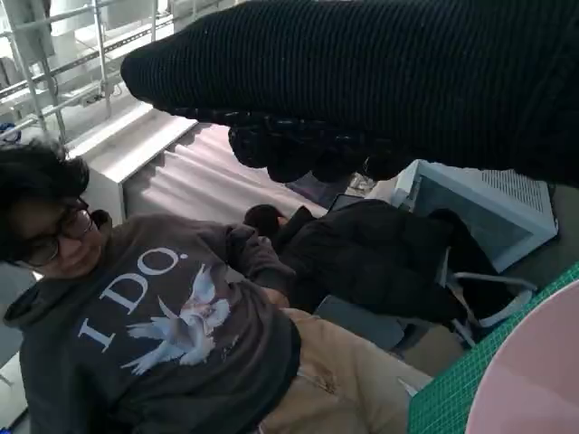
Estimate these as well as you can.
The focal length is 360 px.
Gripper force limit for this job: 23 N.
Query: What's the distance between the surface at (337, 188) and the dark hoodie @ (153, 317)? (Unit: inches)
Result: Looks like 63.6 in.
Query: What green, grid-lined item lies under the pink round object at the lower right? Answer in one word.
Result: mat
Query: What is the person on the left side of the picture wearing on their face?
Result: a pair of glasses
Query: Tell me the distance from the viewpoint to the surface at (337, 188). (Unit: inches)
Result: I'd estimate 82.5 in.
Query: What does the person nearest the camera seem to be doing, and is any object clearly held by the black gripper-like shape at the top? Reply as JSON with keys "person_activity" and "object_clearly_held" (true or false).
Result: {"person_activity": "sitting or leaning back, looking down", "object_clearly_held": false}
Query: Which is the closer of the two, the surface at (524, 363) or the dark hoodie @ (153, 317)?
Result: Going with the surface at (524, 363).
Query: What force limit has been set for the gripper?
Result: 23 N
